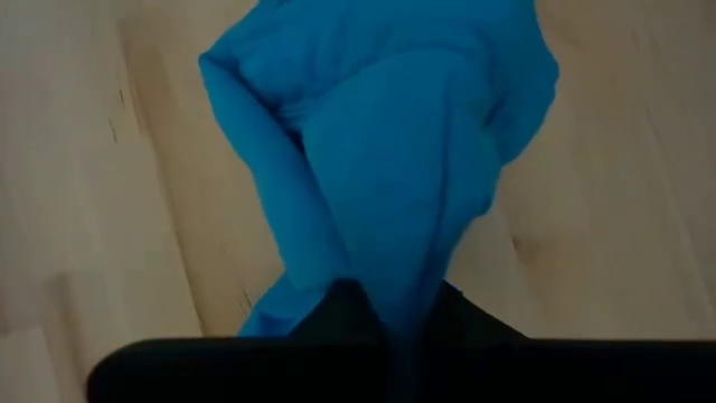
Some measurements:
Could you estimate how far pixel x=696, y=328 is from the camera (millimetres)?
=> 204
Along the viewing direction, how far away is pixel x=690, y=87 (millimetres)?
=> 209
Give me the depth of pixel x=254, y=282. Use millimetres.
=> 213
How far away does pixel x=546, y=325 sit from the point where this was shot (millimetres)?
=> 207
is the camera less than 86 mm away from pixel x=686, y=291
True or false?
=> False
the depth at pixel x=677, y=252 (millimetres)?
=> 206
